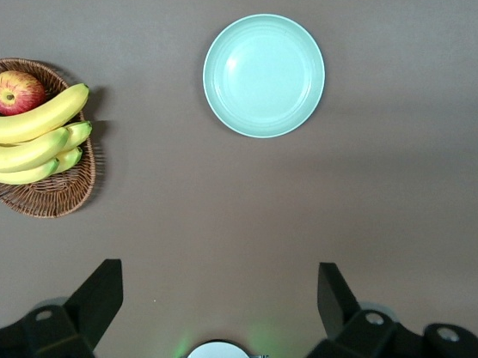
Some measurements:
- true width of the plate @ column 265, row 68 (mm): 199
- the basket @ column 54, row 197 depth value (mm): 611
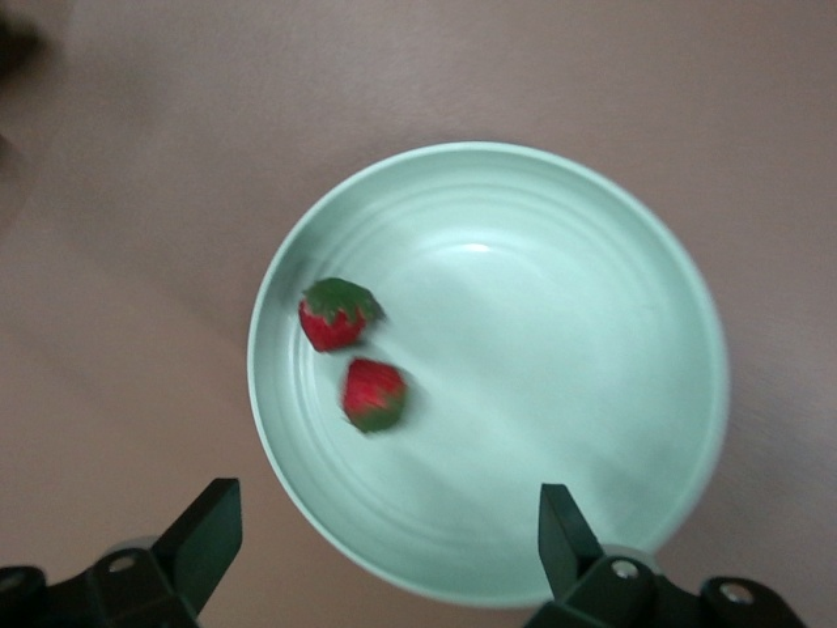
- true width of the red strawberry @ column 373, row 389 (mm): 28
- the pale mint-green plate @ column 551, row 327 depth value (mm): 224
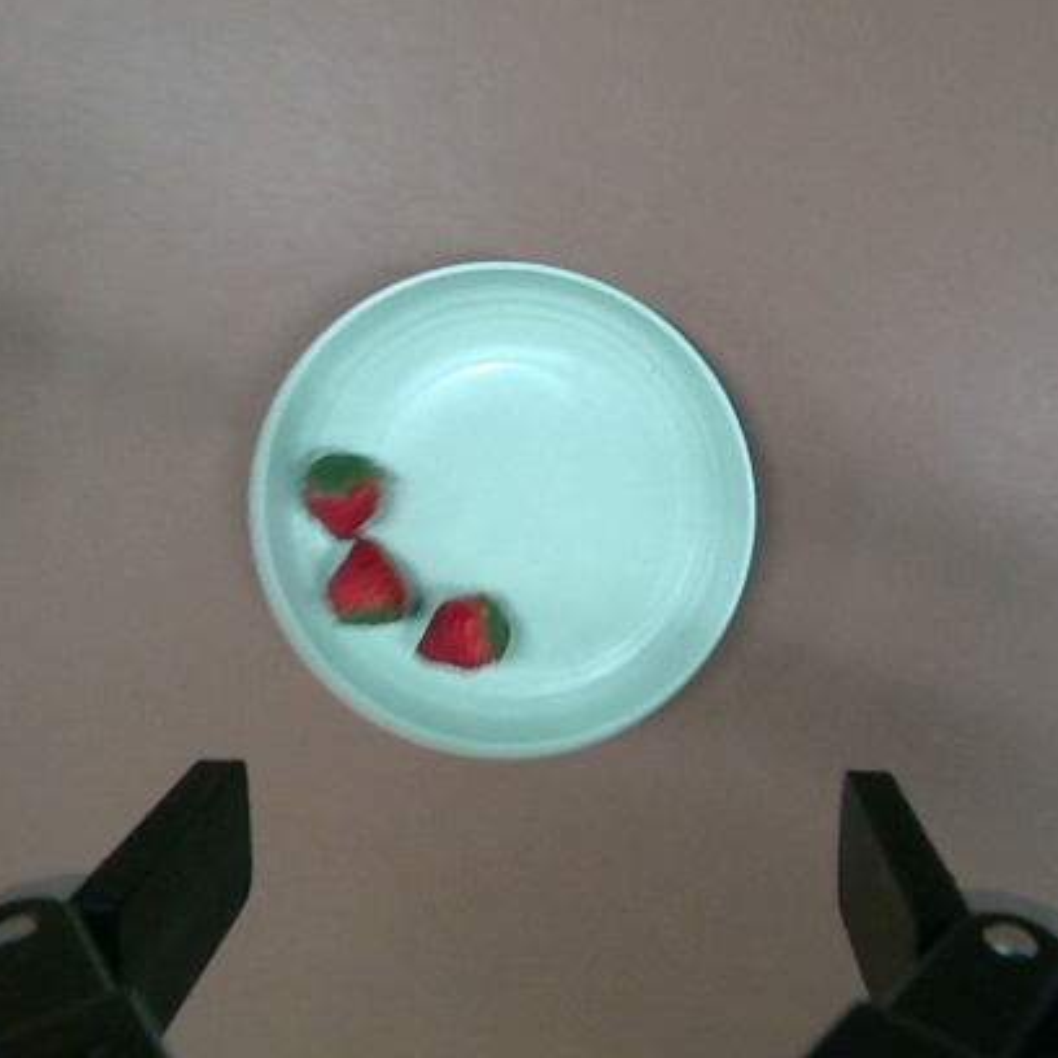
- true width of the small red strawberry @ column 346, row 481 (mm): 30
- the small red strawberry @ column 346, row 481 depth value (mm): 396
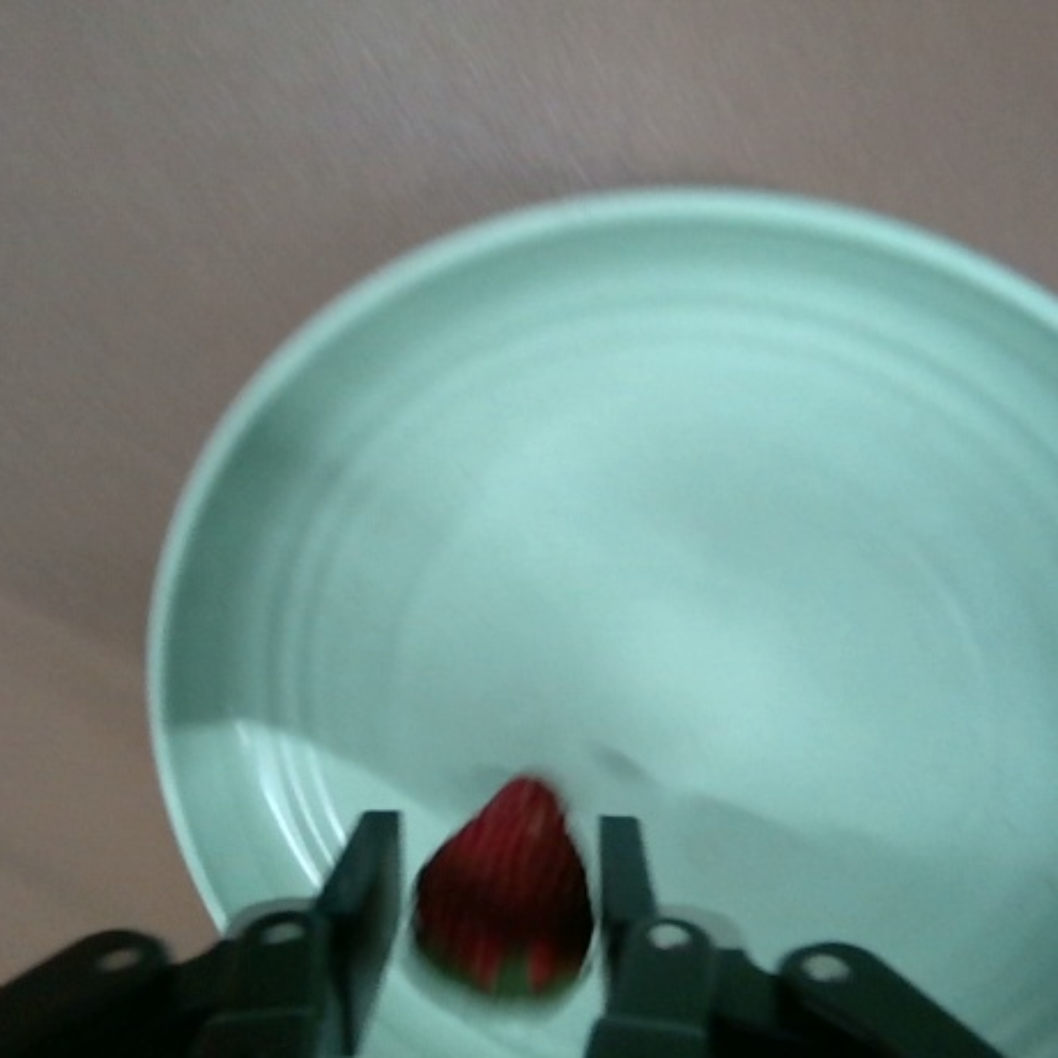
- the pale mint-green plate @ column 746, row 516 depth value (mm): 160
